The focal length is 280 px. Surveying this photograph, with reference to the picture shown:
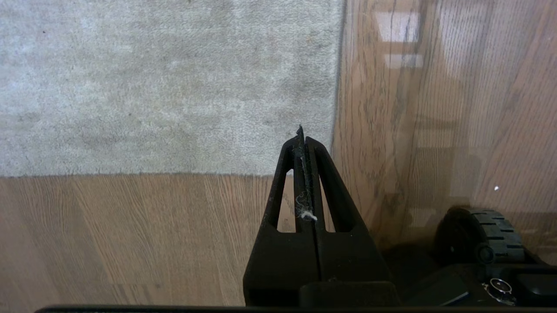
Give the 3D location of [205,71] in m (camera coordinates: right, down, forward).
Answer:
(-0.113, -0.139, 0.430)

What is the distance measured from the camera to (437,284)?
1.183 ft

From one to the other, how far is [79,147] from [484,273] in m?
0.664

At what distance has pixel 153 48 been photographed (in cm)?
41.9

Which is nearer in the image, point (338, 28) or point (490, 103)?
point (338, 28)

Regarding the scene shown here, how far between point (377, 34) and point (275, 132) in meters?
0.212

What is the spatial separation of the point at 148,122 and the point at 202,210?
0.192 meters

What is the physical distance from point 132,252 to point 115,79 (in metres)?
0.372

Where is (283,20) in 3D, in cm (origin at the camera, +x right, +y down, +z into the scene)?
(0.6, -20.1, 39.8)

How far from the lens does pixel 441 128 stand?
0.471m

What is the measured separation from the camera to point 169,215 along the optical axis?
0.556 metres

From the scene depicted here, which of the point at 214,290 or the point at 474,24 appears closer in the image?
the point at 474,24

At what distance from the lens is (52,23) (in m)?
0.410

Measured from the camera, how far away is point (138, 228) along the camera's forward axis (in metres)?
0.574

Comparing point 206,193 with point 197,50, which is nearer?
point 197,50

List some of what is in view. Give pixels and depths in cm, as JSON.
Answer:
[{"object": "dark wheel", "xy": [478, 234], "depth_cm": 44.1}]

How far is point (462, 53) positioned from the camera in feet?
1.385

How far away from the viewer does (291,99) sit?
437 mm
